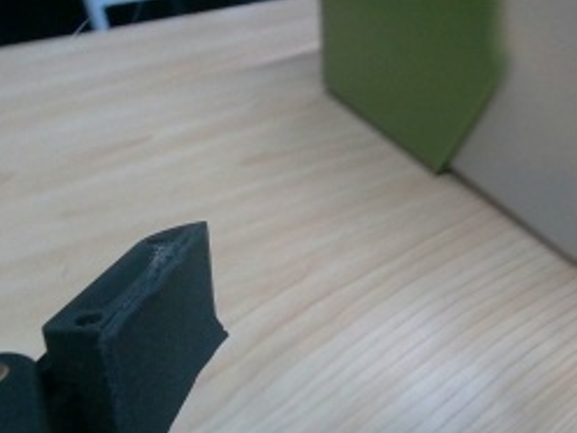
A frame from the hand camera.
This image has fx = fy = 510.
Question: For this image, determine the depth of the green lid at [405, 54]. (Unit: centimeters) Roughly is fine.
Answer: 24 cm.

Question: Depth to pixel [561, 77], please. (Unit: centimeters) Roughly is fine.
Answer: 17 cm.

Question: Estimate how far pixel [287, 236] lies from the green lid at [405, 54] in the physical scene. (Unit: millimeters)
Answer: 105 mm.

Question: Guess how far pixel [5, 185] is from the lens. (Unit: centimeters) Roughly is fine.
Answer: 28 cm.

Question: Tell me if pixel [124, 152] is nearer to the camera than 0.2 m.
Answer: No.

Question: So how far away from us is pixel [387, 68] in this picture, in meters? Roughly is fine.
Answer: 0.26 m.

